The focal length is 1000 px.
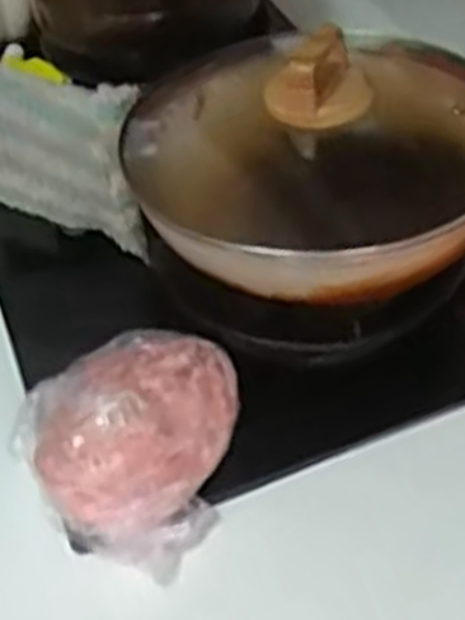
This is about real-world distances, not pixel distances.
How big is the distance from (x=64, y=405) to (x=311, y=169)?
23.0cm

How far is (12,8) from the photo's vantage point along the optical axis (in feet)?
3.49

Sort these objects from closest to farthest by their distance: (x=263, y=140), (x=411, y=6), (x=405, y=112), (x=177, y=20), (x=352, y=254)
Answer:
(x=352, y=254) → (x=405, y=112) → (x=263, y=140) → (x=177, y=20) → (x=411, y=6)

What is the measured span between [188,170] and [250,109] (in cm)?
7.0

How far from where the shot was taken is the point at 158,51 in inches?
40.37

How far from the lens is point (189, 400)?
64.6 cm

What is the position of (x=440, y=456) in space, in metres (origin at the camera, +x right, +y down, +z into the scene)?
(0.151, 0.107, 0.732)

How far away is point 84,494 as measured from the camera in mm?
626

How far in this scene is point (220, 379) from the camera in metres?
0.67

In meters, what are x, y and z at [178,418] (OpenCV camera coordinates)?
(-0.033, 0.067, 0.636)

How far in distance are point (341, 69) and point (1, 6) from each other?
503 millimetres

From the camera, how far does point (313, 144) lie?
68.4cm

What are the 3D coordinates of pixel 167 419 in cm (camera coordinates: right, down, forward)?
(-4.0, 6.7, 63.1)

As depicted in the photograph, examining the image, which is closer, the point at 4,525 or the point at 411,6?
the point at 411,6

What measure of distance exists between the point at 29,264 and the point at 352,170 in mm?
370

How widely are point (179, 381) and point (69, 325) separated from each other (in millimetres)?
367

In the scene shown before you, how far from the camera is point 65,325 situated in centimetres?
99.3

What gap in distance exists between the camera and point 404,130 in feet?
2.27

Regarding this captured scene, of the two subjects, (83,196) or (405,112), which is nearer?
(405,112)

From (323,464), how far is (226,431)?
0.09 metres

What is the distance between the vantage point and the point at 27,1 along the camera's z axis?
1.04 m

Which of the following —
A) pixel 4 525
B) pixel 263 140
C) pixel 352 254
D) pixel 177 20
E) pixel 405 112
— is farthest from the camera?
pixel 4 525

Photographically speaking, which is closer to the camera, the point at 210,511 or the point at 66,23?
the point at 210,511
